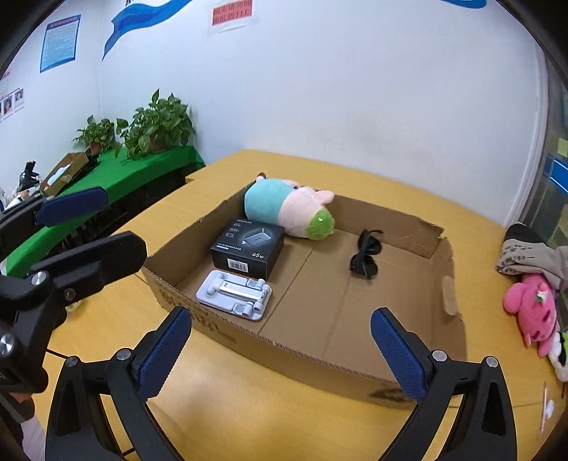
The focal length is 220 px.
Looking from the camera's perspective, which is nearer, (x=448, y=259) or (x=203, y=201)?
(x=448, y=259)

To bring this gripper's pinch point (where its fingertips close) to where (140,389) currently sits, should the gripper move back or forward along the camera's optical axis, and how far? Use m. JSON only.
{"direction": "back", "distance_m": 0.076}

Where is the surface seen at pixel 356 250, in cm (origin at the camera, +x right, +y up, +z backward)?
(15.3, -1.1, -42.2)

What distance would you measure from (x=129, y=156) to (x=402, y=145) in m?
1.35

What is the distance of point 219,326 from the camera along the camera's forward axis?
226 mm

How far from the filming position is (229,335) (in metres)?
0.23

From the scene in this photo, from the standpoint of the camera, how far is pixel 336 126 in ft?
2.42

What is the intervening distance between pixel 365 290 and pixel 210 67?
3.692 feet

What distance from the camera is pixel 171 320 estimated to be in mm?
90

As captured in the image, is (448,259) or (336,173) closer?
(448,259)

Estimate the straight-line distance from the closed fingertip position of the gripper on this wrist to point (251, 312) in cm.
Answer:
17.6

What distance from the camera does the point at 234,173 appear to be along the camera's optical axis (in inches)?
28.40

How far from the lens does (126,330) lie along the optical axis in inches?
10.40

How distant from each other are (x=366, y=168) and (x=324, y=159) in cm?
17.9

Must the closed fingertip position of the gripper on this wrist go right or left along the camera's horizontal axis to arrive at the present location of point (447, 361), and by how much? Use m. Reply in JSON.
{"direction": "right", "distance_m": 0.063}

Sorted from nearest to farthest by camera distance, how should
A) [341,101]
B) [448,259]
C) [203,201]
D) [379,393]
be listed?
[379,393], [448,259], [203,201], [341,101]

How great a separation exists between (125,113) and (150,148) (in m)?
0.77

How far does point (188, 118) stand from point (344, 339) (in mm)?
1214

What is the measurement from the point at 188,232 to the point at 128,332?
0.641ft

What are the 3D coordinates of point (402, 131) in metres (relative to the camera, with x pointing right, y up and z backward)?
(0.449, 0.418, -0.632)

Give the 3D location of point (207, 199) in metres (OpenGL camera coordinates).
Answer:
(-0.205, 0.128, -0.575)

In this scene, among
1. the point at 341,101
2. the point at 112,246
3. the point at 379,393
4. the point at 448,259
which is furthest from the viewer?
the point at 341,101

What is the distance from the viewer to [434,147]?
603 mm

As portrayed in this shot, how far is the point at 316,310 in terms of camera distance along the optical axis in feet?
1.02

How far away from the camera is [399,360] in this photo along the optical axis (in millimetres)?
73

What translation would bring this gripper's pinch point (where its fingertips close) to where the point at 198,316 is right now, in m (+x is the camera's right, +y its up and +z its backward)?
(-0.101, -0.050, -0.112)
